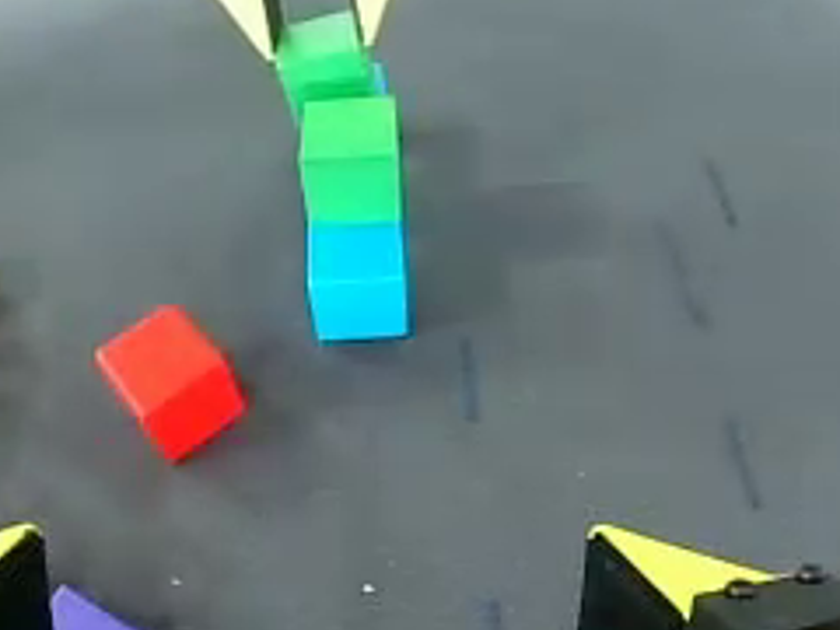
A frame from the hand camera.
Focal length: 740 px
[request] From the green cube at (x=355, y=173), which vertical direction in the image leads to the red cube at (x=166, y=372)? Say up or down.
[reply] Down
[request] Given the green cube at (x=355, y=173), is the red cube at (x=166, y=372) left or right of it in the image?
[reply] Left
[request] is the red cube at (x=166, y=372) more than 6 cm across
Reply YES or NO.
[reply] NO
[request] Would a finger opening of 5 cm be too small for the green cube at (x=355, y=173)? Reply YES or NO.
[reply] NO
